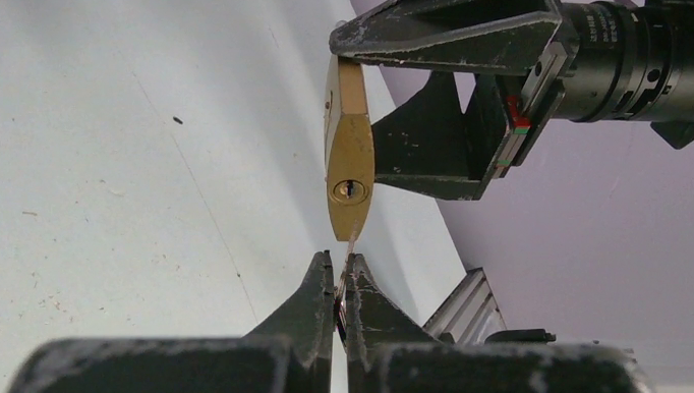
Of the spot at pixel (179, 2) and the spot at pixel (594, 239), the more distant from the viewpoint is the spot at pixel (594, 239).
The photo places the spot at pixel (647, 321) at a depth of twenty-five inches.
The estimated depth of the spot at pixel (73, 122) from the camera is eleven inches.
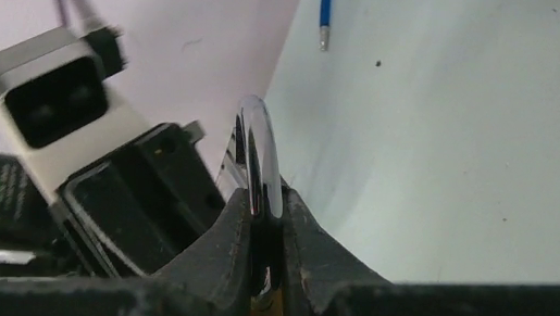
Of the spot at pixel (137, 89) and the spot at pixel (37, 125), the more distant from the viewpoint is the spot at pixel (137, 89).
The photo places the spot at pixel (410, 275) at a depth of sixteen inches.
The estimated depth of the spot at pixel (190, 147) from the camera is eight inches.
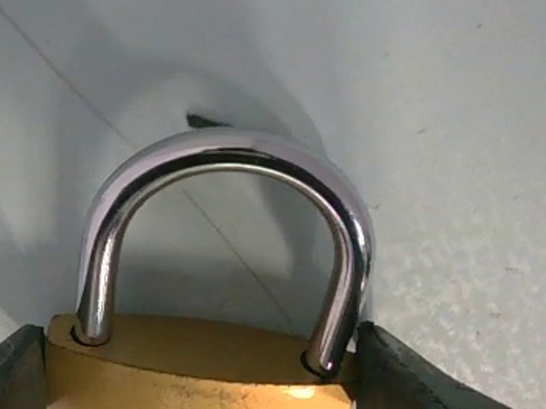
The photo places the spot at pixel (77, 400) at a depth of five inches.
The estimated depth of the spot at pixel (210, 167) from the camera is five inches.
